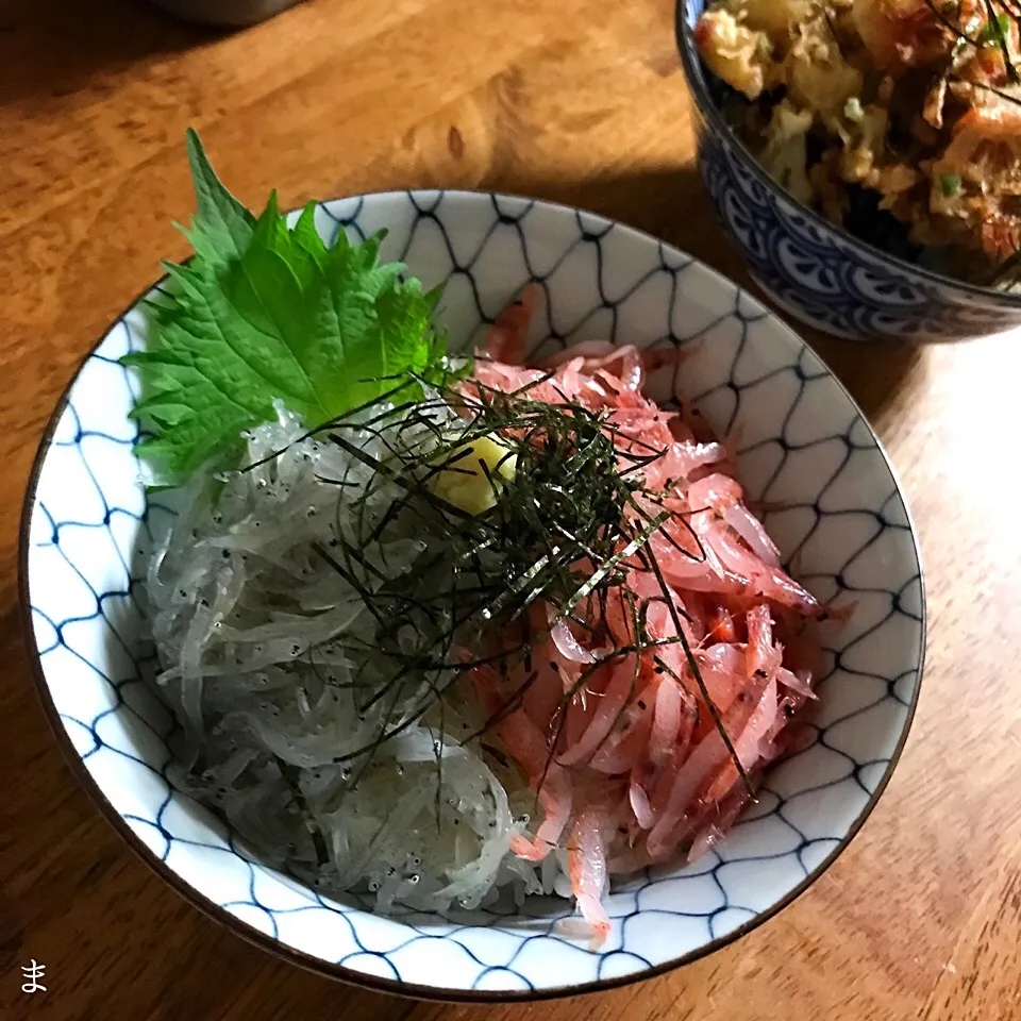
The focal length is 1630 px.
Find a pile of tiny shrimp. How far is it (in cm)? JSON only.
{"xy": [649, 698], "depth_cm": 28.2}
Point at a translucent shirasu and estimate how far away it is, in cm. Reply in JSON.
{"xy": [327, 680], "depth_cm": 28.4}
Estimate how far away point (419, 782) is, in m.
0.282
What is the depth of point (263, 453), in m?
0.295
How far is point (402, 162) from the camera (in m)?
0.380
